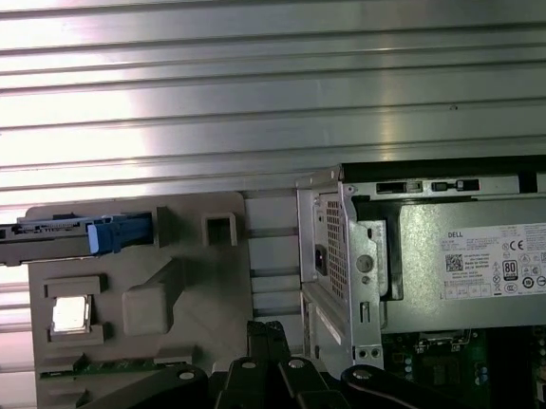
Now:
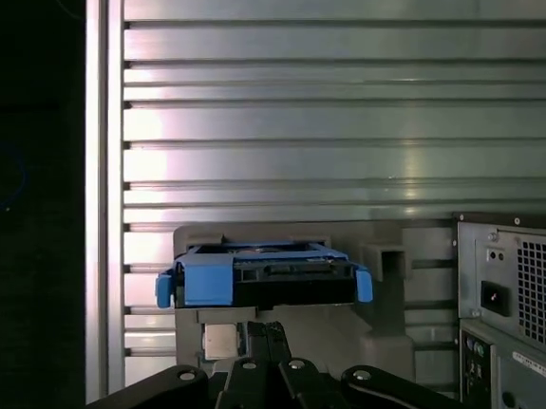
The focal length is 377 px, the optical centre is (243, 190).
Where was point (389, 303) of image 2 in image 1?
[235, 271]
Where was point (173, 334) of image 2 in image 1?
[28, 310]
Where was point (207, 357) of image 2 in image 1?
[56, 329]
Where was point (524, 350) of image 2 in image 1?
[327, 305]
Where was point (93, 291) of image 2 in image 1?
out of view
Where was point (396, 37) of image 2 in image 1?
[235, 15]
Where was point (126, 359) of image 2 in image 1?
out of view
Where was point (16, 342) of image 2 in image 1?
out of view
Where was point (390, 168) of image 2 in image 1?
[233, 141]
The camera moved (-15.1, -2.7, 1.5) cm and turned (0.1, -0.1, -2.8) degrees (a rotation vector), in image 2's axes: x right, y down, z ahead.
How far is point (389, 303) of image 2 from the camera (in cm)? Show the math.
Match in image 1: (235, 271)
Lens distortion: small
Without the rotation = (235, 271) rotated by (-0.1, 0.1, 2.8) degrees = (232, 271)
Shift in x = 232 − 389 = -157 px
Pixels from centre = 232 − 243 = -11 px
Depth = (focal length × move right − pixels from centre × move ahead) ÷ shift = (377 × (-15.1) − (-11) × 1.5) ÷ (-157) = (-5692.7 − (-16.5)) ÷ (-157) = -5676.2 ÷ (-157) = 36.2 cm
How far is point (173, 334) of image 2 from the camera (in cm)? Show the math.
Match in image 1: (28, 310)
Lens distortion: small
Without the rotation = (28, 310) rotated by (-0.1, 0.1, 2.8) degrees = (23, 300)
Shift in x = 23 − 173 = -150 px
Pixels from centre = 23 − 243 = -220 px
Depth = (focal length × move right − pixels from centre × move ahead) ÷ shift = (377 × (-15.1) − (-220) × 1.5) ÷ (-150) = (-5692.7 − (-330)) ÷ (-150) = -5362.7 ÷ (-150) = 35.8 cm
